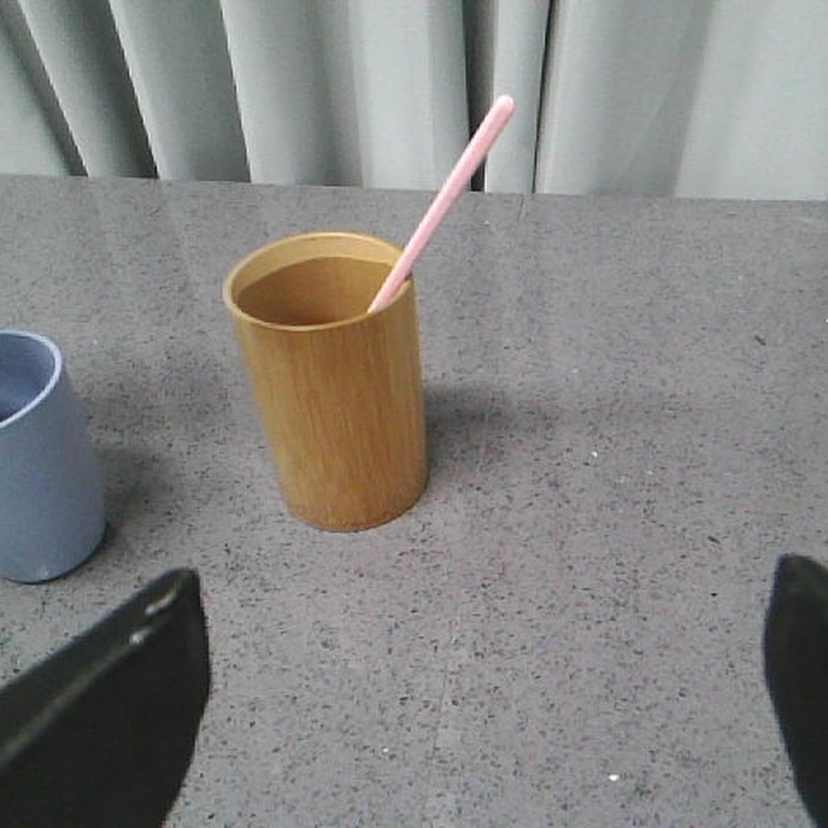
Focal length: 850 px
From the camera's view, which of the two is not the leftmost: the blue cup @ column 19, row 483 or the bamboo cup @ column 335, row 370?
The bamboo cup.
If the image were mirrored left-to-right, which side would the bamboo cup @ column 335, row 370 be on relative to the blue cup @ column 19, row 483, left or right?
Left.
